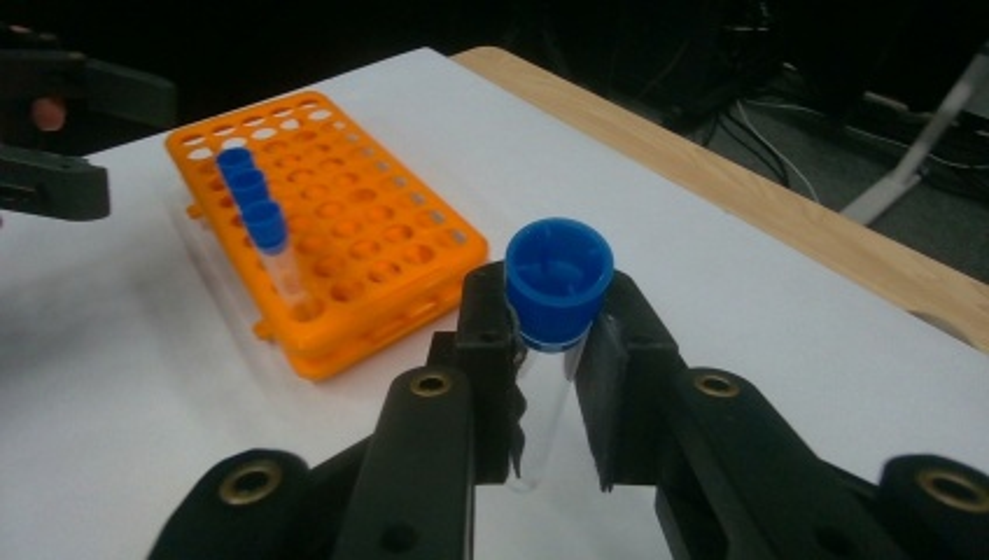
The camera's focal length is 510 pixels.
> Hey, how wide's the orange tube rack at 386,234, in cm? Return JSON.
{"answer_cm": 12.4}
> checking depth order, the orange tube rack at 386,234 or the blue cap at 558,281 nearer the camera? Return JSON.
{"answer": "blue cap"}
